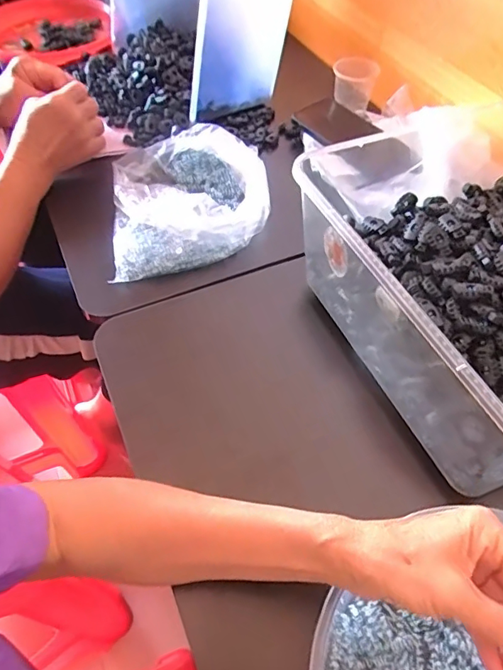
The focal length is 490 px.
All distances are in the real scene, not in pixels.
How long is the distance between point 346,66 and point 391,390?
1.709ft

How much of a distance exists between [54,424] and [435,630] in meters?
0.872

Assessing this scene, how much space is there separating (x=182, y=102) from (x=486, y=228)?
17.62 inches

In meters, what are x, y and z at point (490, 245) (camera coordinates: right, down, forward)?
(0.213, -0.080, 0.446)

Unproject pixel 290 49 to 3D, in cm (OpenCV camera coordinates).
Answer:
(5.5, -41.1, 69.9)

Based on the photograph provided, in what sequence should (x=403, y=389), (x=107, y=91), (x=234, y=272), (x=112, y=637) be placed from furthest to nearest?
(x=112, y=637), (x=107, y=91), (x=234, y=272), (x=403, y=389)

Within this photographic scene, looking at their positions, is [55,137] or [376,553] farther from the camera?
[55,137]

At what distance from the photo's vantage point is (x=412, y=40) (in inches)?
28.08

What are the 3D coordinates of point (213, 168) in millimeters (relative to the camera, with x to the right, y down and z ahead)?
(-50, -217, 635)

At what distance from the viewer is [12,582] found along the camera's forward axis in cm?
30.8

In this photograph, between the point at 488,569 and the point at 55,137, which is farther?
the point at 55,137

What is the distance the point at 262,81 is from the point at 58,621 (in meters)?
0.880

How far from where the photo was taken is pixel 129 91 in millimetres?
715

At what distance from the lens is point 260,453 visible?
1.955 ft

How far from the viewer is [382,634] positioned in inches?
13.06

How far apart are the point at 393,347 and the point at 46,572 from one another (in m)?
0.299

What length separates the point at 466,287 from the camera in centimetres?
39.7

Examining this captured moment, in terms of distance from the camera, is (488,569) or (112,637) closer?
(488,569)

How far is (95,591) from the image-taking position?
0.875 m

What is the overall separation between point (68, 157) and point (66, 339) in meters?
0.261

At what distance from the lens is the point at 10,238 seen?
0.538m

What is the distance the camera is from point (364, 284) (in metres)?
0.446

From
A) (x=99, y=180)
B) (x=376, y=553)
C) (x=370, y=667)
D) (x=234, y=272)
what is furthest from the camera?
(x=99, y=180)
